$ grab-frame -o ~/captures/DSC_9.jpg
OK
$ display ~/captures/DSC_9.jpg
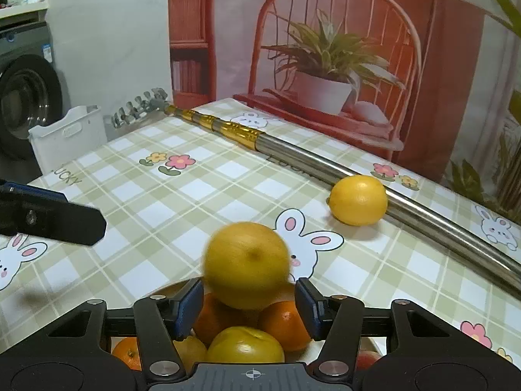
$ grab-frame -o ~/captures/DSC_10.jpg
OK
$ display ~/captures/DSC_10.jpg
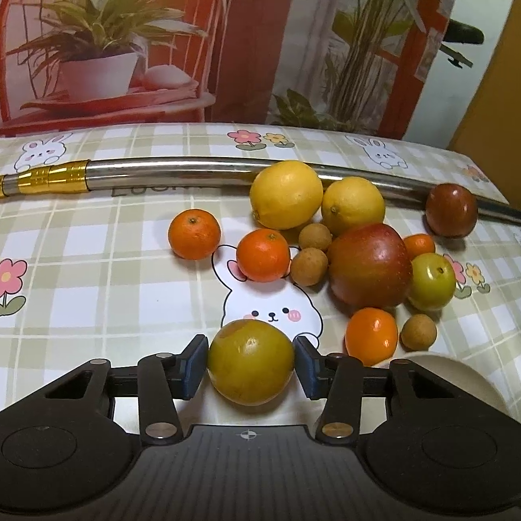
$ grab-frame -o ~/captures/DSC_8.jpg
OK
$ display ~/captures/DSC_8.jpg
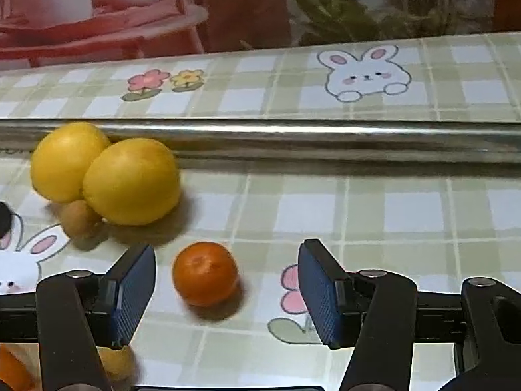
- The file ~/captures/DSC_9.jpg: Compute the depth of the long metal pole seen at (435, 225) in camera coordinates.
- Roughly 27.0 cm.
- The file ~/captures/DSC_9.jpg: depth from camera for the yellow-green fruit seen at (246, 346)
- Roughly 14.6 cm.
